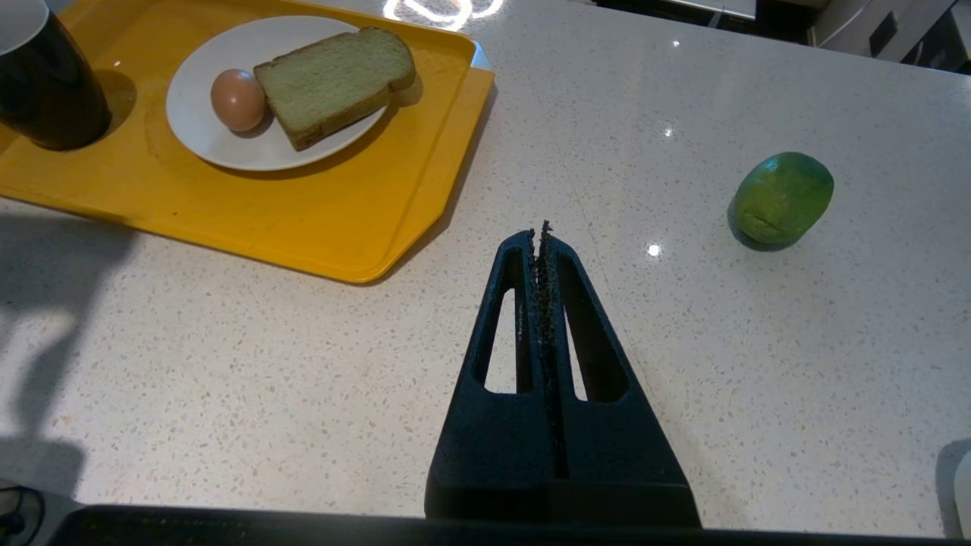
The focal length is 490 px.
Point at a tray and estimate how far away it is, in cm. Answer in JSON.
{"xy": [303, 221], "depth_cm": 37.8}
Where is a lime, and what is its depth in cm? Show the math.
Pixel: (784, 197)
Opposite edges: (750, 171), (809, 230)
Apparent size = sqrt((809 - 750)**2 + (230 - 171)**2) = 83 px
Physical size ~ 5.9 cm
Distance from the camera = focal length * physical size / apparent size = 490 * 5.9 / 83 = 34.8 cm
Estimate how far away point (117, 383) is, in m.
0.32
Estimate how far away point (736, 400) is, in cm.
32.4
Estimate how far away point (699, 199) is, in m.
0.40
